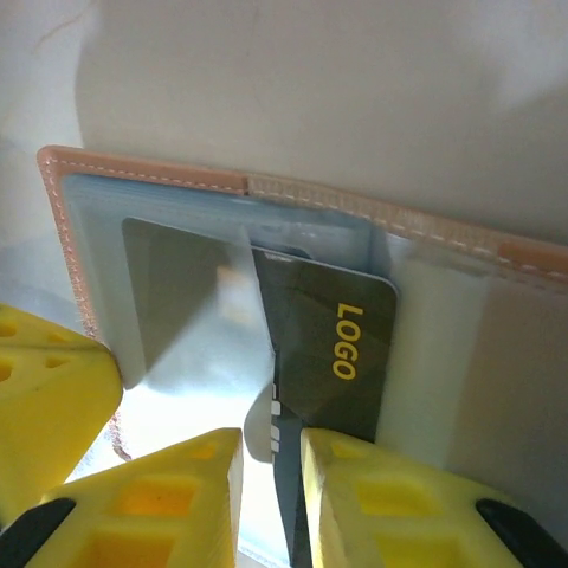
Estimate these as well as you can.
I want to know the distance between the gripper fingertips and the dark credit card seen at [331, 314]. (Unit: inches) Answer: 1.4in.
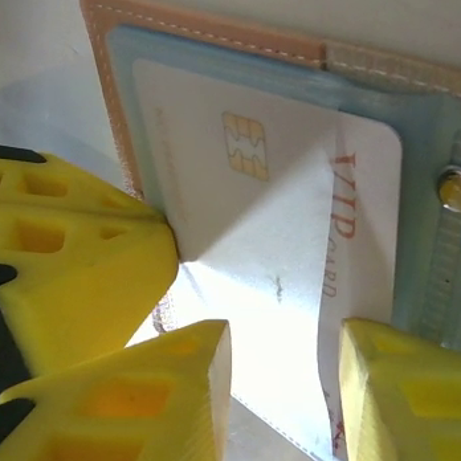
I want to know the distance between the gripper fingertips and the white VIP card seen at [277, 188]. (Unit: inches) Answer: 1.1in.
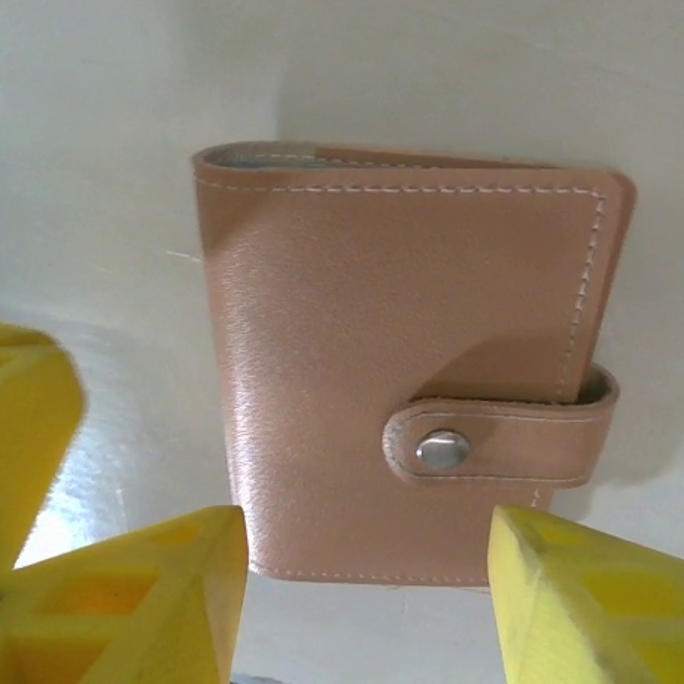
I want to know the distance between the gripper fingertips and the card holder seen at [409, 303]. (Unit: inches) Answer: 1.6in.
